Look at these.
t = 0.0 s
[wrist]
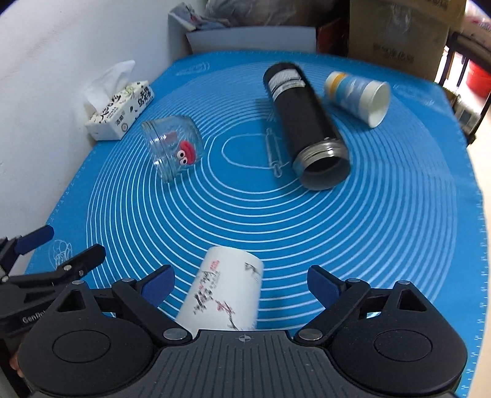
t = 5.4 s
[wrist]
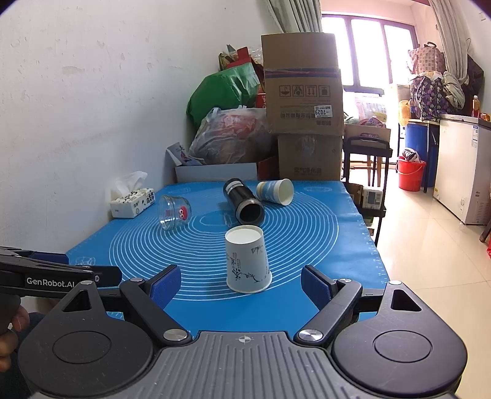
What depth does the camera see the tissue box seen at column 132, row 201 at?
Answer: 0.602 meters
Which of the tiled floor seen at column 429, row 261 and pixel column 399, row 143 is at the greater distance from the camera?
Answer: pixel column 399, row 143
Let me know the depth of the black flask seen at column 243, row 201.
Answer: 0.482 meters
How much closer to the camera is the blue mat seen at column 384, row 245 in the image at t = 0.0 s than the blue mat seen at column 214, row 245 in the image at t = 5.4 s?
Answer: 0.243 meters
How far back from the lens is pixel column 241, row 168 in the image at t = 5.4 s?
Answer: 0.850 meters
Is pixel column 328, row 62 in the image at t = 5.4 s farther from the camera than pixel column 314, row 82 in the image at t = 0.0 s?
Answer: yes
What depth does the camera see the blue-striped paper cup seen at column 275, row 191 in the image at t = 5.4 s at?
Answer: 0.583 meters
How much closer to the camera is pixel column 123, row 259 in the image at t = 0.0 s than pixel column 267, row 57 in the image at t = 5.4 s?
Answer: 0.391 meters
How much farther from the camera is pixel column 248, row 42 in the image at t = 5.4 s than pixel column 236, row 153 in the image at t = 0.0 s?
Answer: 1.475 meters
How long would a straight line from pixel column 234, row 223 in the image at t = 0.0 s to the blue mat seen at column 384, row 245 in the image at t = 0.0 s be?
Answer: 0.161 meters
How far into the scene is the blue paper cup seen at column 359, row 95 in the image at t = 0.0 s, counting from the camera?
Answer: 0.245 meters
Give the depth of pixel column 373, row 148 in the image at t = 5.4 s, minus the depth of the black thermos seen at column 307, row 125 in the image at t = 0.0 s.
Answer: 0.541 meters
